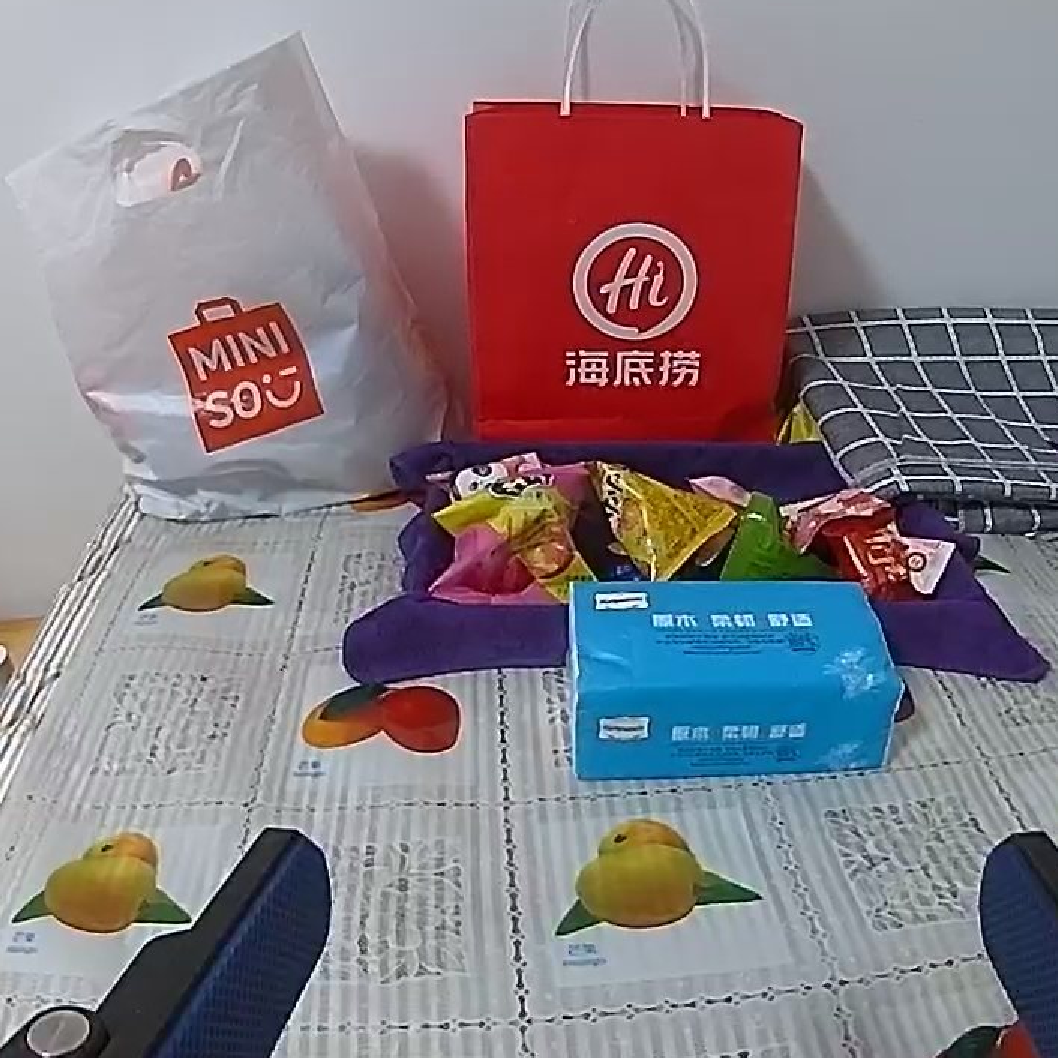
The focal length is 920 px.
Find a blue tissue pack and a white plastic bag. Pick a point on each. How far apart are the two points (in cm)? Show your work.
Blue tissue pack: at (691, 677), depth ≈ 41.4 cm
White plastic bag: at (233, 318), depth ≈ 53.1 cm
Gap across the image ≈ 35.7 cm
Depth gap = 53.1 - 41.4 = 11.7 cm
Distance = √(gap across the image² + depth gap²) = √(35.7² + 11.7²) = 37.6 cm
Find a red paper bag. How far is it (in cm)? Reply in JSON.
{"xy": [634, 237], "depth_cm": 58.5}
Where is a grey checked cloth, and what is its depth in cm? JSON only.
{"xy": [1025, 420], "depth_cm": 70.9}
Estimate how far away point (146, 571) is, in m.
0.551
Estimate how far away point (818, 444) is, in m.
0.670
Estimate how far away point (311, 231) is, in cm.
50.6
